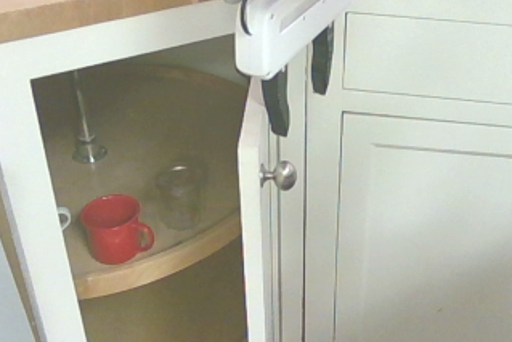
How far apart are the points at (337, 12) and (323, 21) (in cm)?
3.4
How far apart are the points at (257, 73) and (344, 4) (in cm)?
17.0
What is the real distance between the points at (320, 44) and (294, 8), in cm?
10.8
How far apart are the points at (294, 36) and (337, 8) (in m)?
0.10
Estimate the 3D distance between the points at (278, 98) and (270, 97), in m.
0.01
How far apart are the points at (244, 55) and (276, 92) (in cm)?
7.7
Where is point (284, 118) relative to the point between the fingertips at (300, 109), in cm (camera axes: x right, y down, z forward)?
-1.6, 0.8, -5.4
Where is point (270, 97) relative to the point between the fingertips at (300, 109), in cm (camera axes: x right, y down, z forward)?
-3.1, -1.4, -6.6
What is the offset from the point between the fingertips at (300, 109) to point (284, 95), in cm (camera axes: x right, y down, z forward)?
-1.5, -1.6, -7.1
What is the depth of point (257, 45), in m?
0.57
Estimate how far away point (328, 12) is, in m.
0.68
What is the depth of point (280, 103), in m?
0.66
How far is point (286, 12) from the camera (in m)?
0.60
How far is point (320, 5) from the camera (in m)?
0.65
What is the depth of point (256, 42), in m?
0.57
